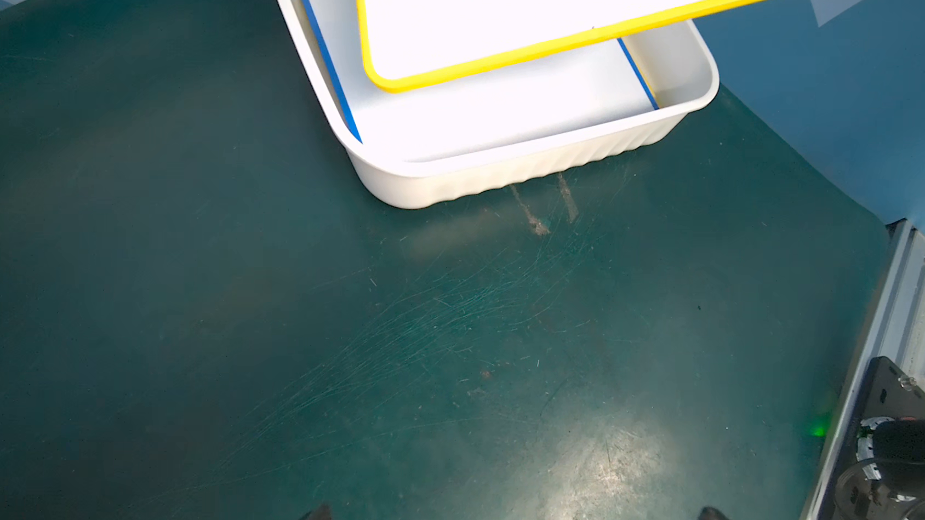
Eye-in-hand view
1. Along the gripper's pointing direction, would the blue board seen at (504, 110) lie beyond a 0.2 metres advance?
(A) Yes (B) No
A
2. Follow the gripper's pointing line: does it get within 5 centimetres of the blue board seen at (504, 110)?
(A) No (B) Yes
A
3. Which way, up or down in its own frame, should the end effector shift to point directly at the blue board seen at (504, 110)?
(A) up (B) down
A
